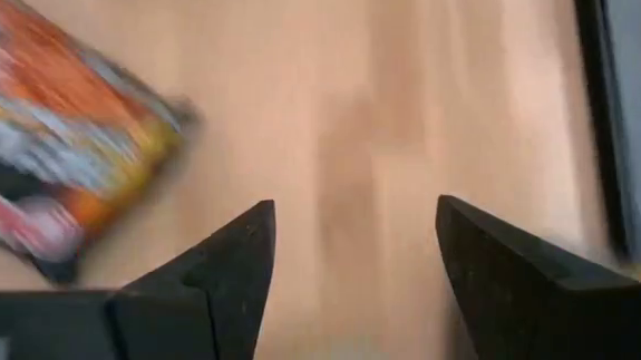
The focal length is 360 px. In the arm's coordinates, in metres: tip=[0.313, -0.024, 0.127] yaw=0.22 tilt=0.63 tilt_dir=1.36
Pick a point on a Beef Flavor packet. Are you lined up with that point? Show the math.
Beef Flavor packet: pixel (70, 132)
Spot straight below the gripper: (271, 229)
Offset right in the image ≈ -0.109 m
Offset up in the image ≈ 0.045 m
Image right, in the arm's axes = (cos(yaw), sin(yaw)) = (cos(0.22), sin(0.22)) = (0.976, 0.218)
Image up, in the arm's axes = (-sin(yaw), cos(yaw)) = (-0.218, 0.976)
Move = offset right × image right + offset up × image up = -0.109 × (0.976, 0.218) + 0.045 × (-0.218, 0.976) = (-0.116, 0.020) m
Goal = tip + move = (0.313, -0.024) + (-0.116, 0.020) = (0.197, -0.004) m
Length of the move = √((-0.116)² + 0.020²) = 0.118 m
Lined up (within 0.02 m)? 0.118 ≥ 0.02, so no
